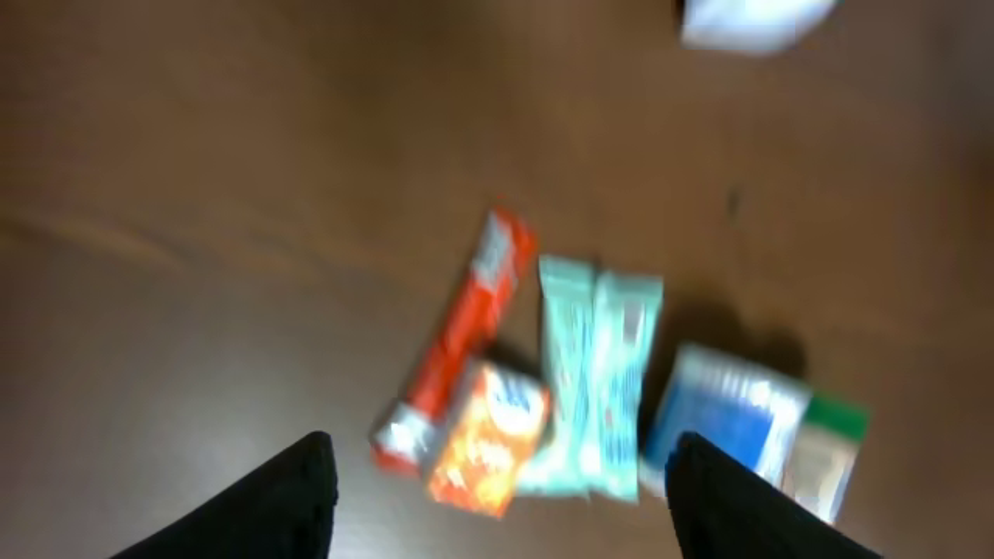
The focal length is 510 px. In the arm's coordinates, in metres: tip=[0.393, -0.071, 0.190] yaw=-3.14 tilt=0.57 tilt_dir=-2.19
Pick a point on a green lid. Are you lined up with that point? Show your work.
Green lid: at (830, 413)
Going straight down, the gripper lands at: (373, 337)
Error right in the picture ≈ 0.276 m
Error up in the picture ≈ -0.049 m
Picture right, in the arm's axes = (cos(yaw), sin(yaw)) = (cos(-3.14), sin(-3.14)) = (-1.000, -0.002)
Picture up, in the arm's axes = (-sin(yaw), cos(yaw)) = (0.002, -1.000)
Move = error right × picture right + error up × picture up = 0.276 × (-1.000, -0.002) + (-0.049) × (0.002, -1.000) = (-0.276, 0.048) m
Goal = tip + move = (0.393, -0.071) + (-0.276, 0.048) = (0.117, -0.023) m
Length of the move = √((-0.276)² + 0.048²) = 0.280 m
Lined up (within 0.02 m)? 0.280 ≥ 0.02, so no
